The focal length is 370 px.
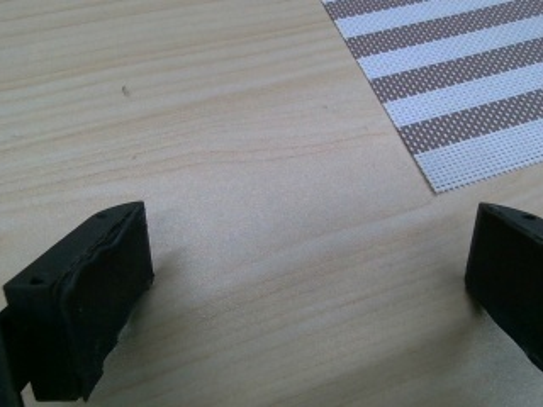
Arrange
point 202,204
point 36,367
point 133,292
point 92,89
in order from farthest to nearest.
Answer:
point 92,89, point 202,204, point 133,292, point 36,367

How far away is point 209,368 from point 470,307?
2.73 inches

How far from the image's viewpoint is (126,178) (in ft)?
0.379

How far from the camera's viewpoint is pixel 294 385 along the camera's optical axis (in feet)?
0.289

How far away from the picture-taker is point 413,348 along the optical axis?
3.60 inches

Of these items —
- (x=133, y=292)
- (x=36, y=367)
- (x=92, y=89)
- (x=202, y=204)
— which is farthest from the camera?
(x=92, y=89)

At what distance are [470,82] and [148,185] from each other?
0.118m

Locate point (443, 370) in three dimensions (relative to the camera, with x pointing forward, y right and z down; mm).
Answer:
(89, 42, 41)

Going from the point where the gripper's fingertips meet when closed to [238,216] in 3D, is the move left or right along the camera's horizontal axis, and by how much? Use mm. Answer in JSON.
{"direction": "left", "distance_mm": 21}

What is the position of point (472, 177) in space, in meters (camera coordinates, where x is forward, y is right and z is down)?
(0.113, 0.063, -0.008)

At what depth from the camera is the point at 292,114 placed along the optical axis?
126 mm

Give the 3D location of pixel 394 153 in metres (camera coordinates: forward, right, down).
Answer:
(0.118, 0.040, -0.016)

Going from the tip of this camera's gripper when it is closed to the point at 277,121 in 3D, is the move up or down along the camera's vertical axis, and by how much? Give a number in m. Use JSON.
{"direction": "up", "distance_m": 0.035}

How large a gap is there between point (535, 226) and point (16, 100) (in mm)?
159

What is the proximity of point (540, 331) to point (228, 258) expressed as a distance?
72 mm

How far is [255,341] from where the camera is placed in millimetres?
93

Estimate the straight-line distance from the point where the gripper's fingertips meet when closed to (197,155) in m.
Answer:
0.043

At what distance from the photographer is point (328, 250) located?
0.104 m

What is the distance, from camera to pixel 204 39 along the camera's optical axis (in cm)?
14.4

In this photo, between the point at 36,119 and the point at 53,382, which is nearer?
the point at 53,382

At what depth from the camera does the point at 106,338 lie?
6.8 centimetres

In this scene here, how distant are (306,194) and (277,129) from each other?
1.03 inches

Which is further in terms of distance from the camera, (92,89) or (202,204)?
(92,89)

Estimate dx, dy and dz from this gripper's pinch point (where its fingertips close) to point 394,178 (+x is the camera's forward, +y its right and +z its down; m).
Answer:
(0.000, 0.027, -0.015)

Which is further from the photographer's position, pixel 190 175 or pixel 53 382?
pixel 190 175

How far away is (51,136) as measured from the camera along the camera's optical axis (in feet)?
0.406

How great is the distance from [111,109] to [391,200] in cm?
9.9
